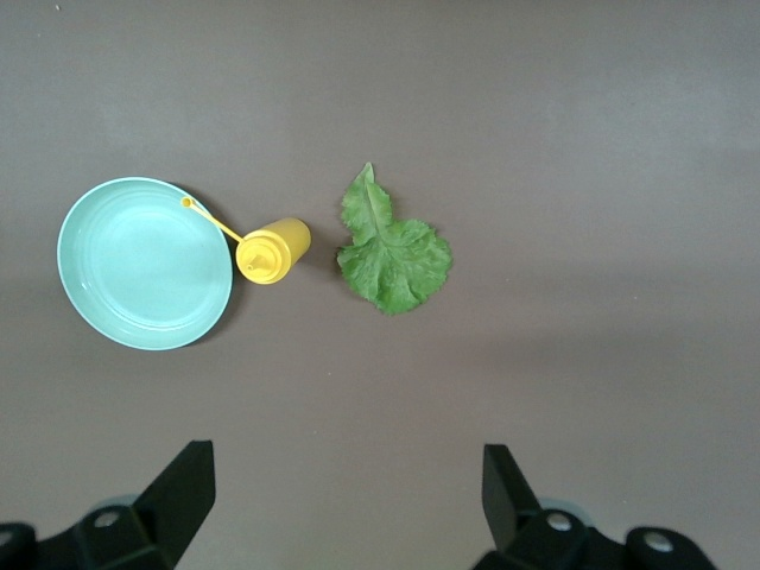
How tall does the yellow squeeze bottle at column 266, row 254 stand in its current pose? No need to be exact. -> 6 in
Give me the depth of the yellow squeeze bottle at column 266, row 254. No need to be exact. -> 15 in
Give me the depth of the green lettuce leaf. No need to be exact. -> 21 in
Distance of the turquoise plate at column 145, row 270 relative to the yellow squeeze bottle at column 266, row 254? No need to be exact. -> 9 in
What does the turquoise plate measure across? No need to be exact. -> 8 in
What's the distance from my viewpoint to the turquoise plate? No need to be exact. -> 21 in
